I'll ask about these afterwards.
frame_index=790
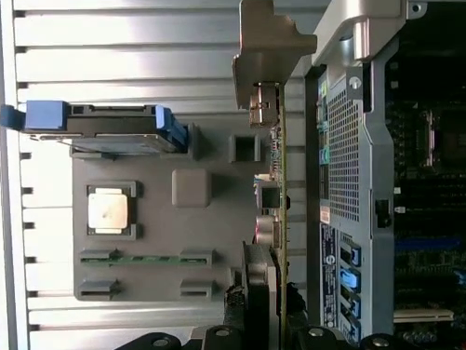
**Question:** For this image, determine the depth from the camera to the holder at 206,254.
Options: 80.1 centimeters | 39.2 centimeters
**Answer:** 39.2 centimeters

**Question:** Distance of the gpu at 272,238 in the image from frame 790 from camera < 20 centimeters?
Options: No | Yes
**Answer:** Yes

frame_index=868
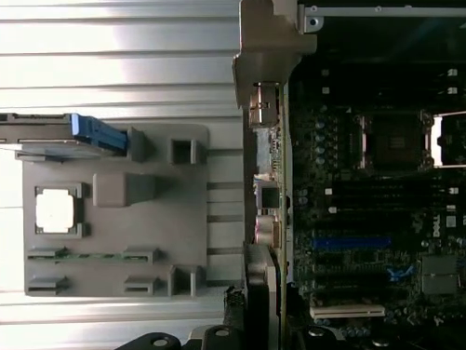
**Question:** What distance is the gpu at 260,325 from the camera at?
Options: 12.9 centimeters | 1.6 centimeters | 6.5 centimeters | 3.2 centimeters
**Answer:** 12.9 centimeters

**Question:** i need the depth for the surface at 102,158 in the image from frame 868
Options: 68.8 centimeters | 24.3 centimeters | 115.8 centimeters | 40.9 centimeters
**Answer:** 40.9 centimeters

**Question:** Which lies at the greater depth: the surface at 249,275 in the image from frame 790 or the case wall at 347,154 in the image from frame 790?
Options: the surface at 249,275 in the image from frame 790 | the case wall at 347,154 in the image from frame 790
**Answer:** the case wall at 347,154 in the image from frame 790

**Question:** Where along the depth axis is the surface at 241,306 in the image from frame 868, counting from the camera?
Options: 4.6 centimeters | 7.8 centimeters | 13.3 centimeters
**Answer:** 13.3 centimeters

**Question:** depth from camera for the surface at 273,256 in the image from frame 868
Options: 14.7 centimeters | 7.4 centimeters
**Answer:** 14.7 centimeters

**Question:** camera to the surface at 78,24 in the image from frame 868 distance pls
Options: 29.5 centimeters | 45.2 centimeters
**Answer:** 45.2 centimeters

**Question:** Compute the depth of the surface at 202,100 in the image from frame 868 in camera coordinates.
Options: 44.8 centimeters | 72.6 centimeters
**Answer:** 44.8 centimeters

